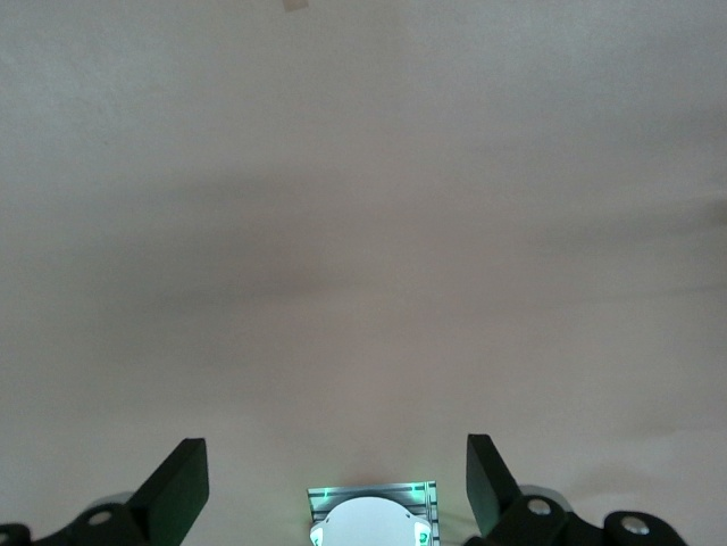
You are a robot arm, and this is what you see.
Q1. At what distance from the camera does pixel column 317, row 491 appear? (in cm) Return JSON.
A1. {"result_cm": 66.1}

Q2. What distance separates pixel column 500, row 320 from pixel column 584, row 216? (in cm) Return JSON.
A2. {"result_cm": 15.3}

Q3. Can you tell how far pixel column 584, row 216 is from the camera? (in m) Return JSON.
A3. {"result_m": 0.490}

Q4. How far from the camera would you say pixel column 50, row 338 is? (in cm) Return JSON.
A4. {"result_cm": 56.3}

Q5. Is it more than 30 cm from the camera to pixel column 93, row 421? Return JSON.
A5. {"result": true}

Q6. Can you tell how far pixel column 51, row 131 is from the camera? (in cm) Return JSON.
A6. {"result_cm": 46.4}

